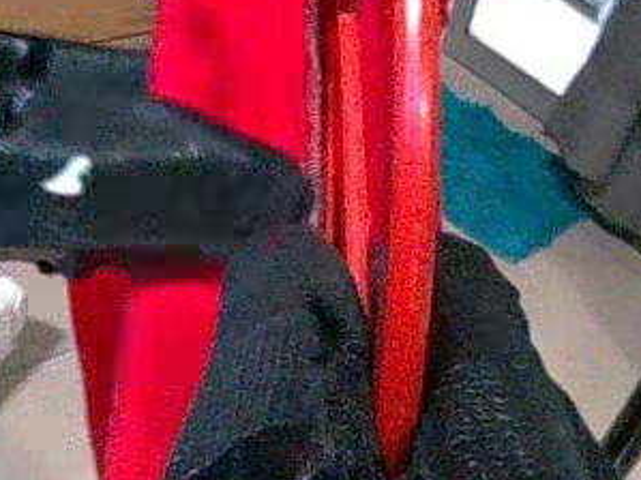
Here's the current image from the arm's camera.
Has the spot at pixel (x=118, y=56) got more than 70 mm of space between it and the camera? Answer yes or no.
Yes
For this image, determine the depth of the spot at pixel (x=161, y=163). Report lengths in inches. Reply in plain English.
The estimated depth of the spot at pixel (x=161, y=163) from the camera is 5.0 in.
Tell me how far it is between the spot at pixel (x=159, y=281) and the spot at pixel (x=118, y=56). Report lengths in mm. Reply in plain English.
As the crow flies, the spot at pixel (x=159, y=281) to the spot at pixel (x=118, y=56) is 39 mm.
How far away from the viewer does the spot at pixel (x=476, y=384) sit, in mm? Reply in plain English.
The spot at pixel (x=476, y=384) appears at a camera distance of 65 mm.
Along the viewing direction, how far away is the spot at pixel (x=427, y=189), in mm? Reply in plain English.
From the lens, the spot at pixel (x=427, y=189) is about 62 mm away.
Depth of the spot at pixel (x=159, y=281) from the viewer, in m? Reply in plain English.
The camera is separated from the spot at pixel (x=159, y=281) by 0.139 m.
